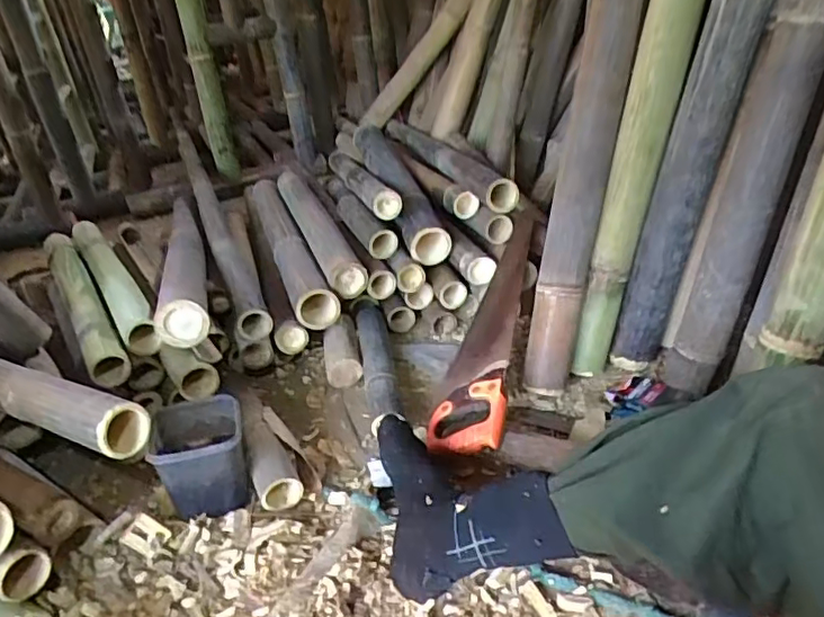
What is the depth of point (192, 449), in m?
0.79
